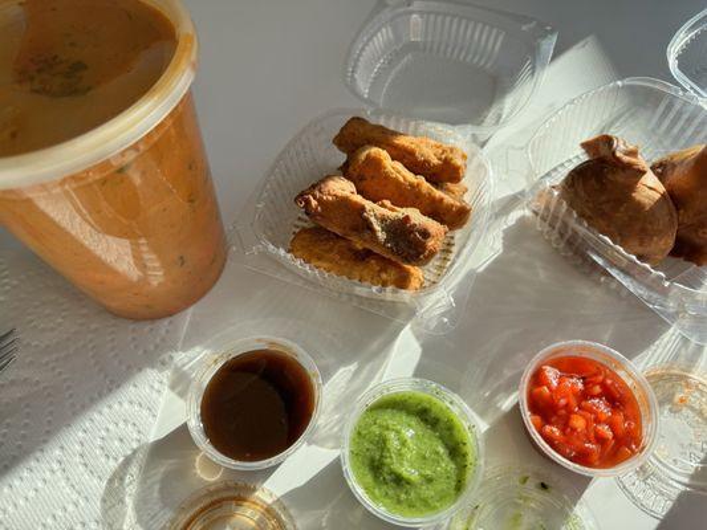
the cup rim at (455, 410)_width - 6.6 cm.
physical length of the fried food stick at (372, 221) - 6.9 cm.
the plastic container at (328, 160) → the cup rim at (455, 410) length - 15.1 cm.
